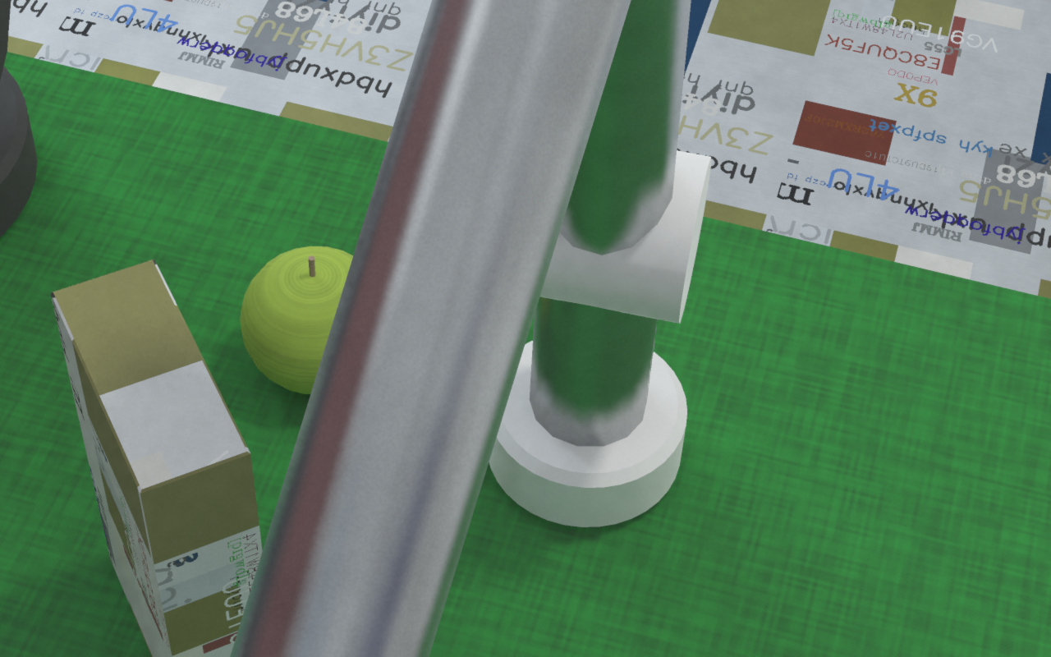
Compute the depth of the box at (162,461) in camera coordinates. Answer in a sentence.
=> The box at (162,461) sits about 24.4 in away.
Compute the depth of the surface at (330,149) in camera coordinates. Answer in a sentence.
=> The surface at (330,149) sits about 36.7 in away.
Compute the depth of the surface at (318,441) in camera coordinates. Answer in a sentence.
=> The surface at (318,441) sits about 18.6 in away.
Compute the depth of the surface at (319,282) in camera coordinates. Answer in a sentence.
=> The surface at (319,282) sits about 31.7 in away.
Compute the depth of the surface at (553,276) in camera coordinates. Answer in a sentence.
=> The surface at (553,276) sits about 27.6 in away.
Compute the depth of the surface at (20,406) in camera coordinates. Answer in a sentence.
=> The surface at (20,406) sits about 32.7 in away.
